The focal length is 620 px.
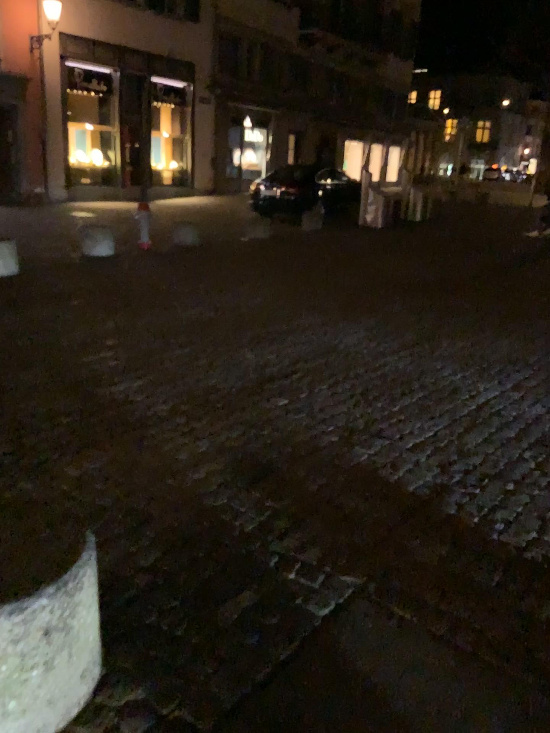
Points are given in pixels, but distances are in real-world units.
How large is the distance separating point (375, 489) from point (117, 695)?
141cm

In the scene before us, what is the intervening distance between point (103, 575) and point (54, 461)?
871 millimetres

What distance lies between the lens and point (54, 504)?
194 centimetres

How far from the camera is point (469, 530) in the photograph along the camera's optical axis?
2.42 m

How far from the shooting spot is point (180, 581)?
2.05 meters

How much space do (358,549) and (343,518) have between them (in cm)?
21

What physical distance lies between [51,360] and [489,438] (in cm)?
281

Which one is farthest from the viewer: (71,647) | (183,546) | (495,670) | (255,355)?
(255,355)

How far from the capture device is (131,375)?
394 cm

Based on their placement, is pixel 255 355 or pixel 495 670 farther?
pixel 255 355

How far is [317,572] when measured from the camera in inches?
83.9

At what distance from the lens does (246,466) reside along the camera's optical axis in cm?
285

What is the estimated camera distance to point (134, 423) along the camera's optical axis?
323 cm

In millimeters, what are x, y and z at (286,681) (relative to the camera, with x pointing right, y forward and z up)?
(34, 1687, -886)

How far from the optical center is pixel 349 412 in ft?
11.5

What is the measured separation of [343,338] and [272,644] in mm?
3306

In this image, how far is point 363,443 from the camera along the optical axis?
3.12 metres

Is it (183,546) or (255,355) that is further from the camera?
(255,355)

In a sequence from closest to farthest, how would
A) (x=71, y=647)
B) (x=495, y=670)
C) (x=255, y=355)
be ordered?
(x=71, y=647), (x=495, y=670), (x=255, y=355)

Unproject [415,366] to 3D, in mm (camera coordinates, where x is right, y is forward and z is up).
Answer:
(992, 4312, -56)

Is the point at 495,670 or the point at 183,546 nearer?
the point at 495,670

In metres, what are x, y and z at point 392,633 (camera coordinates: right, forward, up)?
(0.36, 1.88, -0.84)

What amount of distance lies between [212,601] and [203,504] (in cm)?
59
